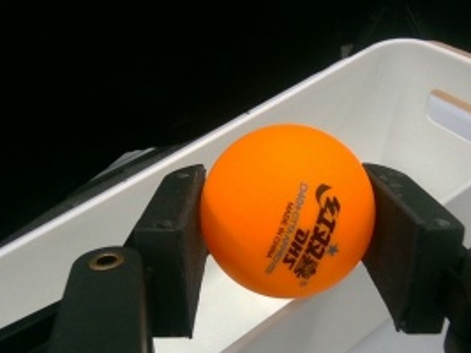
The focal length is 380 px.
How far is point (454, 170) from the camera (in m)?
0.222
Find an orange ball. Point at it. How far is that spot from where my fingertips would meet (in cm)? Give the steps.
Where the fingertips would meet: pixel (285, 234), depth ≈ 11.2 cm
Orange ball: pixel (288, 202), depth ≈ 8.3 cm
Ahead = object depth - fingertip depth = 8.3 - 11.2 = -2.9 cm
Right of the fingertips ≈ -0.2 cm
Down from the fingertips ≈ -0.9 cm
Distance = √(ahead² + right² + down²) = √((-2.9)² + (-0.2)² + (-0.9)²) = 3.0 cm
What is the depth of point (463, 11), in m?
1.172
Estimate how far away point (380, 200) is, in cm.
9.3
